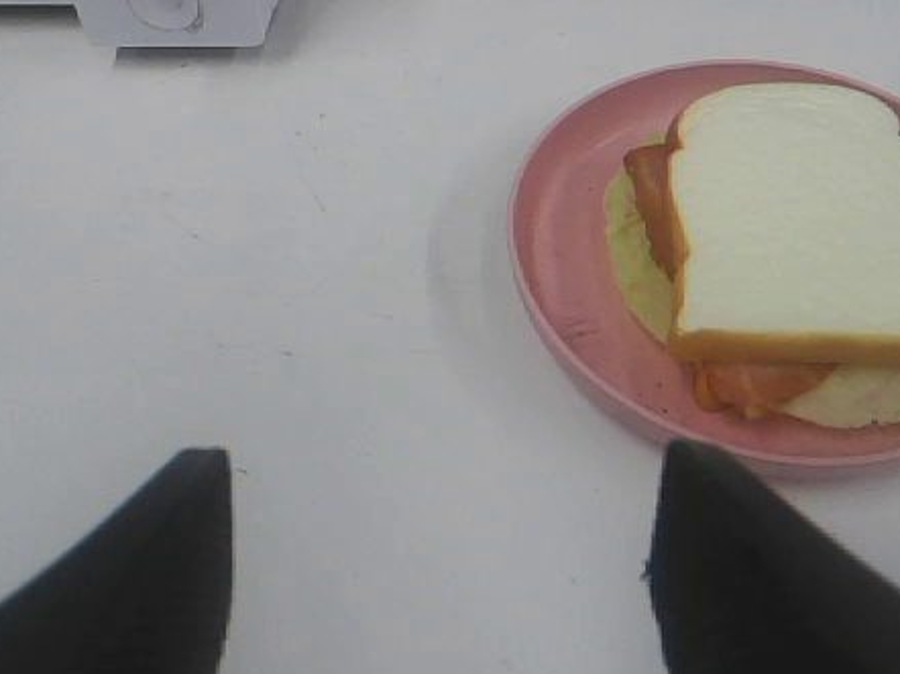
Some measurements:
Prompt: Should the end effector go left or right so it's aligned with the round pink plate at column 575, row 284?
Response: Right.

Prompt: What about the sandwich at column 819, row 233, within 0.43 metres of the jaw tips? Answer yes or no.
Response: Yes.

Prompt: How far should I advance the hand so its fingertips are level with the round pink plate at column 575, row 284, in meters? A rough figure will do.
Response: 0.29 metres.

